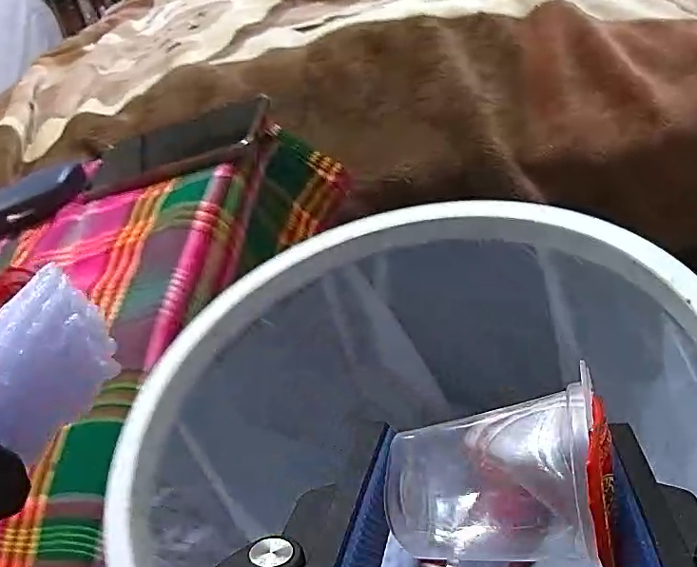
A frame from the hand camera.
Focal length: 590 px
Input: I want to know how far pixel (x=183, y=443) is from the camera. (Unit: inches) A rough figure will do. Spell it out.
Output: nine inches
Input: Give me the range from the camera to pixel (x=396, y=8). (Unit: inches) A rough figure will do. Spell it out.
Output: twenty-seven inches
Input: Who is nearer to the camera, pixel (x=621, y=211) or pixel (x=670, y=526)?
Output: pixel (x=670, y=526)
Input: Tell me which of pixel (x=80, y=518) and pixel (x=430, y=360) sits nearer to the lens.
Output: pixel (x=80, y=518)
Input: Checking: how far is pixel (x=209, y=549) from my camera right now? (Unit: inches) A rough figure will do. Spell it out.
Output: nine inches
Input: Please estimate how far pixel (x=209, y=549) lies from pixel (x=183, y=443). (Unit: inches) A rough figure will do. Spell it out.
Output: two inches
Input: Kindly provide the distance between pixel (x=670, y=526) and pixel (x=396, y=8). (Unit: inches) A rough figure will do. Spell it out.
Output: twenty-eight inches
